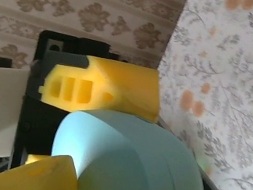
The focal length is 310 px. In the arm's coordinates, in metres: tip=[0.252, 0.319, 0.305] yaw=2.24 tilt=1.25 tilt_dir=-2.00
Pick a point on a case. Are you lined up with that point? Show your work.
Case: at (126, 177)
Going straight down, the gripper lands at: (170, 167)
Offset right in the image ≈ 0.001 m
Offset up in the image ≈ -0.005 m
Image right, in the arm's axes = (cos(yaw), sin(yaw)) = (cos(2.24), sin(2.24)) = (-0.620, 0.784)
Image up, in the arm's axes = (-sin(yaw), cos(yaw)) = (-0.784, -0.620)
Move = offset right × image right + offset up × image up = 0.001 × (-0.620, 0.784) + (-0.005) × (-0.784, -0.620) = (0.003, 0.004) m
New position = tip + move = (0.252, 0.319) + (0.003, 0.004) = (0.255, 0.323) m
Length of the move = √(0.003² + 0.004²) = 0.005 m
Lined up (within 0.02 m)? 0.005 < 0.02, so yes
